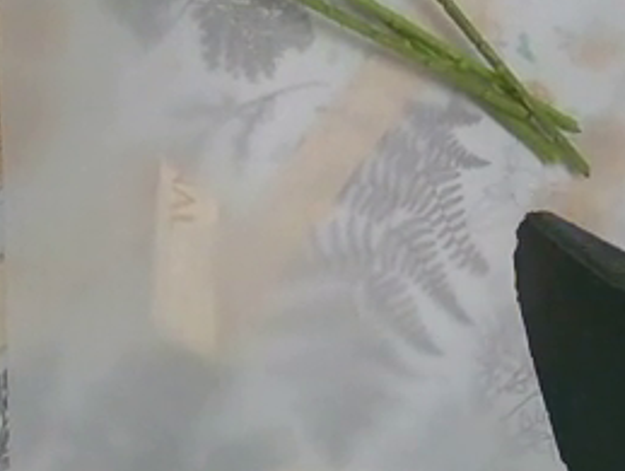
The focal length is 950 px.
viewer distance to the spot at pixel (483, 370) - 41 centimetres
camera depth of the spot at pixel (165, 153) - 36 centimetres
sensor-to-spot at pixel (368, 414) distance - 39 centimetres
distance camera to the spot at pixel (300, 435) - 39 centimetres
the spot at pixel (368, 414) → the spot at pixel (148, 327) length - 10 centimetres
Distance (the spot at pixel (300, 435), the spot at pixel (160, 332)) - 7 centimetres
